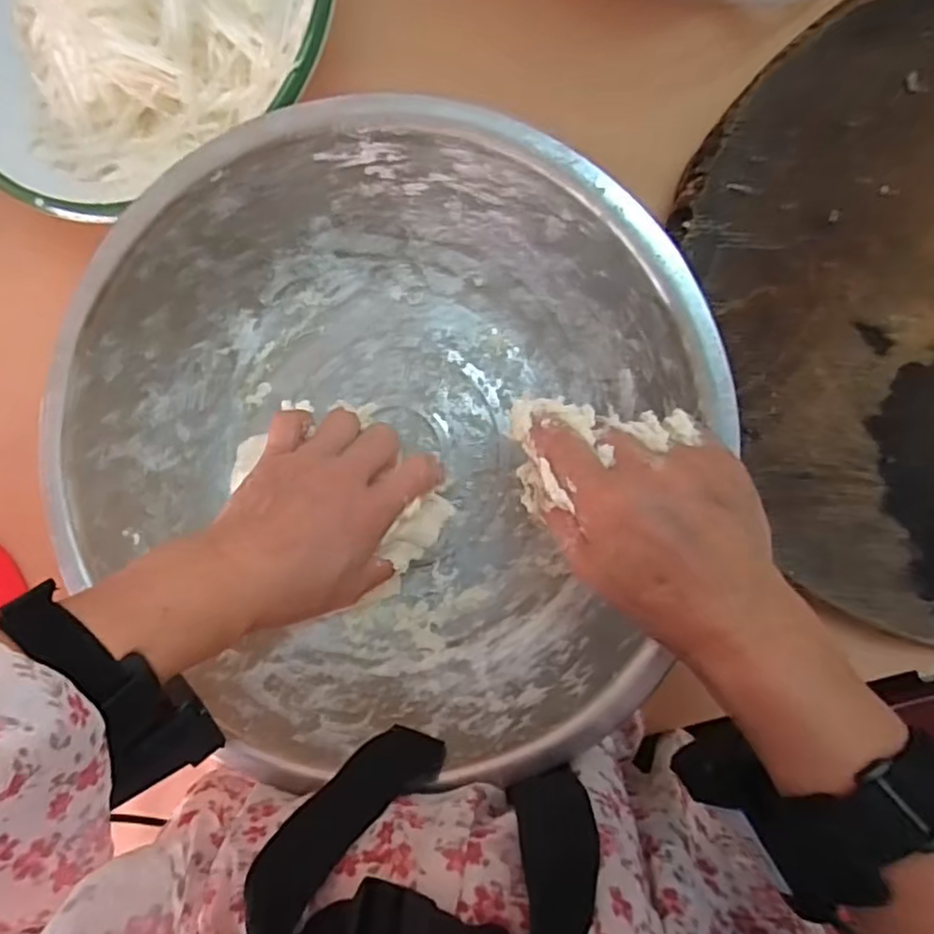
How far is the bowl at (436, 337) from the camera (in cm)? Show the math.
Endpoints: (41, 440), (738, 440)
Real size ≈ 39.5 cm
Size in pixels = 738 − 41 = 697 px
Focal length ≈ 650 px
Distance from the camera = focal length × real size / size in pixels = 650 × 39.5 / 697 = 36.8 cm
